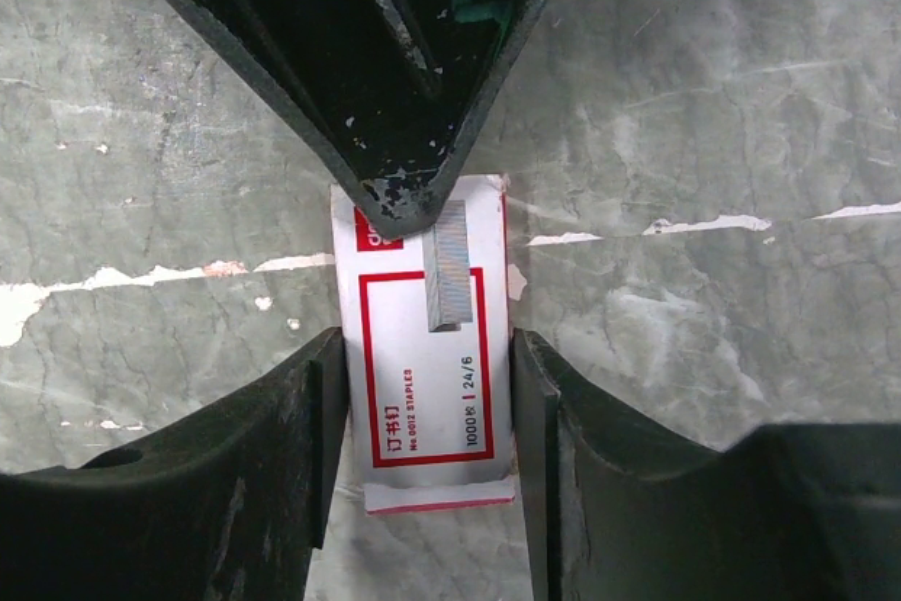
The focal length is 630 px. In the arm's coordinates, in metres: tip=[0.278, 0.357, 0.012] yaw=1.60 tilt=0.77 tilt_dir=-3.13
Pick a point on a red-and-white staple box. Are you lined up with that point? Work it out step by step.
Red-and-white staple box: at (434, 356)
Going straight down, the gripper lands at: (429, 344)
Offset right in the image: about 0.001 m
Offset up in the image: about 0.000 m
Image right, in the arm's axes = (cos(yaw), sin(yaw)) = (cos(1.60), sin(1.60)) = (-0.029, 1.000)
Image up, in the arm's axes = (-sin(yaw), cos(yaw)) = (-1.000, -0.029)
Move = offset right * image right + offset up * image up = 0.001 * (-0.029, 1.000) + 0.000 * (-1.000, -0.029) = (0.000, 0.001) m
Target = tip + move = (0.278, 0.357) + (0.000, 0.001) = (0.278, 0.358) m
Length of the move = sqrt(0.000^2 + 0.001^2) = 0.001 m
Lined up (within 0.02 m)? 0.001 < 0.02, so yes
